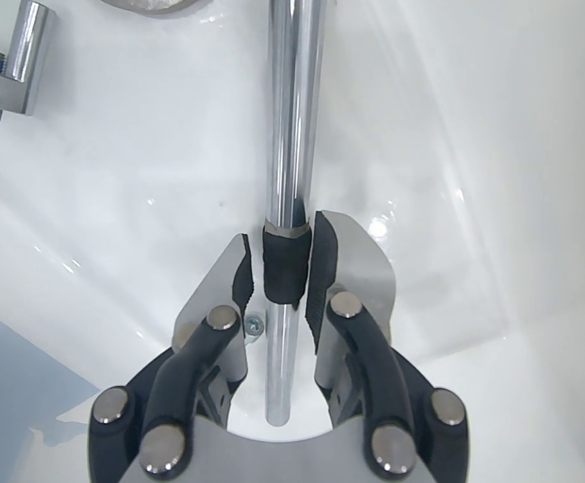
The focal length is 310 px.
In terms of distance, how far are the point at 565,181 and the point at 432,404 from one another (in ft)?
0.35

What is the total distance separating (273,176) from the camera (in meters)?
0.11

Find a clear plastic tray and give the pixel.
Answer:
[533,172]

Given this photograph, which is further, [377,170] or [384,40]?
[377,170]

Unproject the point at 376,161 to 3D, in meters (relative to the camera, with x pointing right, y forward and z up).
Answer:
(0.031, 0.117, 0.029)

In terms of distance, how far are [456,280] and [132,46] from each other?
0.16m

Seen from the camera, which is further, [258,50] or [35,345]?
[35,345]

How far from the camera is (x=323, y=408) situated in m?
0.21

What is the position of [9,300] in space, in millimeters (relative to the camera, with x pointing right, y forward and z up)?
(-154, 164, -33)

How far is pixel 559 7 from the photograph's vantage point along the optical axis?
8.4 centimetres

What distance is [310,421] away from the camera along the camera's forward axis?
0.22 m

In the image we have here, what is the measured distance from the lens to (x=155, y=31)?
0.311 feet

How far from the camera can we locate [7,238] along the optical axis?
0.471 feet

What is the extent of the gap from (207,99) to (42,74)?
6.1 cm

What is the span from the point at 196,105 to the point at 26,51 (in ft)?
0.20

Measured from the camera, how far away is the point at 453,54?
9.4 cm

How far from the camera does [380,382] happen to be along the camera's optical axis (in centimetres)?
7.1

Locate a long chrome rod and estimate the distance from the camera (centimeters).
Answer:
(291, 75), 9.3 centimeters

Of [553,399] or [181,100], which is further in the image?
[553,399]
